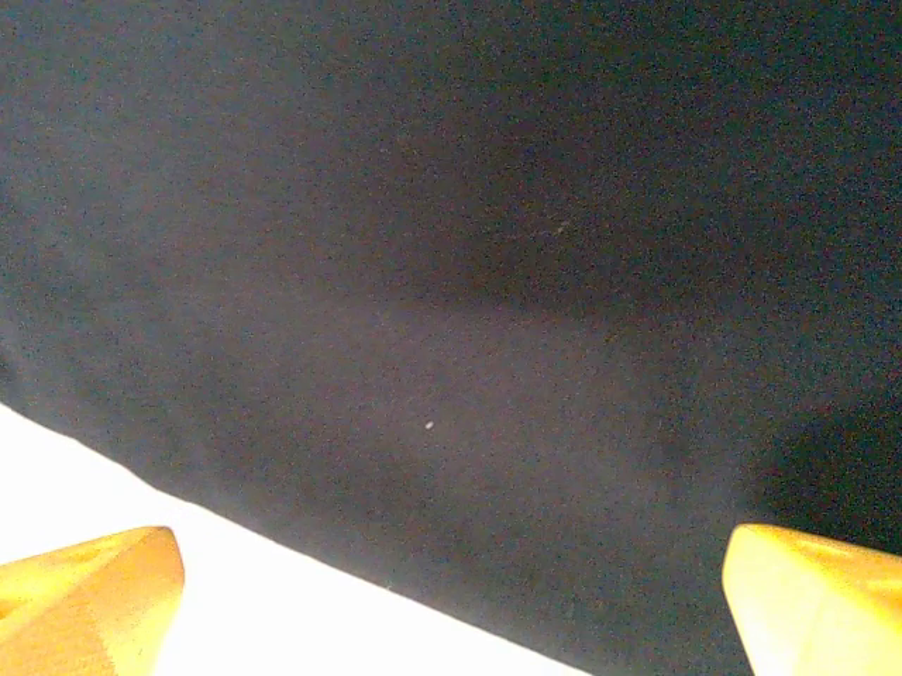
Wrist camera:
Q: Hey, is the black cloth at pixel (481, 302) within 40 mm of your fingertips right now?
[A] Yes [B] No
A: B
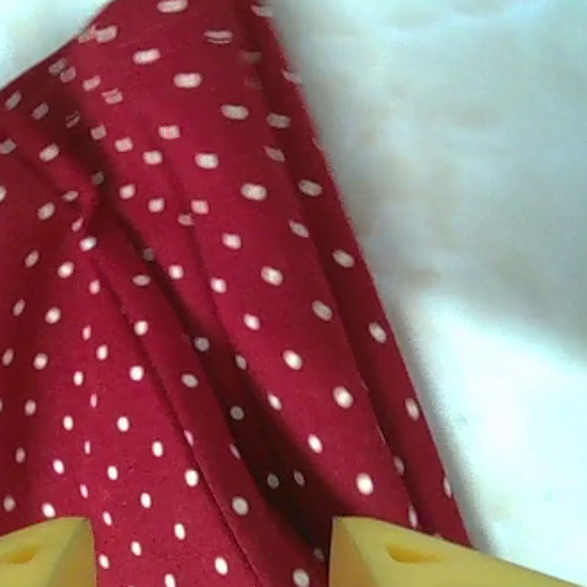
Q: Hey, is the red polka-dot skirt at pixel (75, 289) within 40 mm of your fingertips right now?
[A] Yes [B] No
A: B
